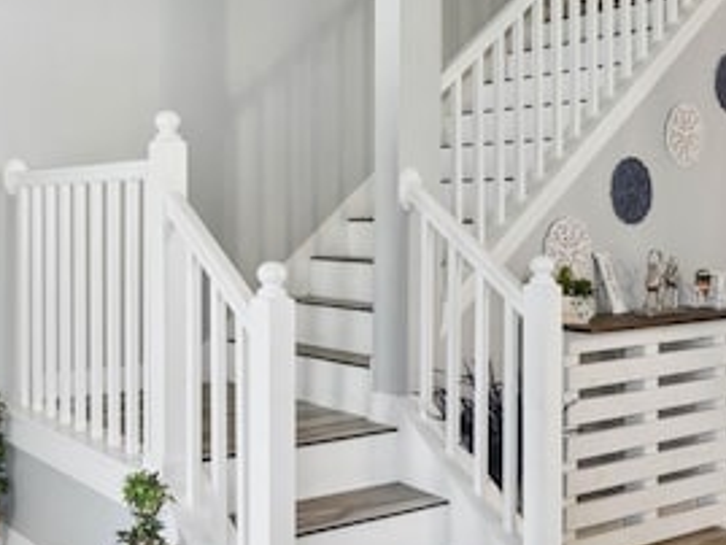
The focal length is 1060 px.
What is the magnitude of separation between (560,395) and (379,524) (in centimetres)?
70

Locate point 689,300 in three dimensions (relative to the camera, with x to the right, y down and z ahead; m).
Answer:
(1.47, 0.12, 5.23)

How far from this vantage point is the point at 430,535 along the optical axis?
362 cm

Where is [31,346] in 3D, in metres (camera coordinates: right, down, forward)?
(-1.26, 0.29, 3.89)

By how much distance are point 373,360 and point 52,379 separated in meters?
1.16

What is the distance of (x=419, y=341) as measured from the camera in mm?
3874

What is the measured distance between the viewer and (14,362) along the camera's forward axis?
4.02m

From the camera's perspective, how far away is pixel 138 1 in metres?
4.36

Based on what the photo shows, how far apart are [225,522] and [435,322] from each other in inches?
48.7

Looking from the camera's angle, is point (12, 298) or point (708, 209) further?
point (708, 209)

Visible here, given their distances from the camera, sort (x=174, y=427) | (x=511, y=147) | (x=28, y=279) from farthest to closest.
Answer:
(x=511, y=147), (x=28, y=279), (x=174, y=427)

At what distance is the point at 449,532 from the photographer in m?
3.67

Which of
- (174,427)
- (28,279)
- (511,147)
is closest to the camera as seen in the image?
(174,427)

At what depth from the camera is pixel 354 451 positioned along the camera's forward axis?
3730mm

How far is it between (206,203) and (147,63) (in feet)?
2.31

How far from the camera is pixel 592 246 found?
479cm

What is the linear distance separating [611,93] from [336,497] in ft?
7.64

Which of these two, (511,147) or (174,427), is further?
(511,147)

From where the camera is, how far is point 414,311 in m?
3.89

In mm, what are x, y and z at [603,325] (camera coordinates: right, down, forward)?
(925, 200, 4429)

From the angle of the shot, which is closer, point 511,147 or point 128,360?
point 128,360

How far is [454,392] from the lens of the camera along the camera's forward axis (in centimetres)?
376

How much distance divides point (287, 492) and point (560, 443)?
1.07 meters
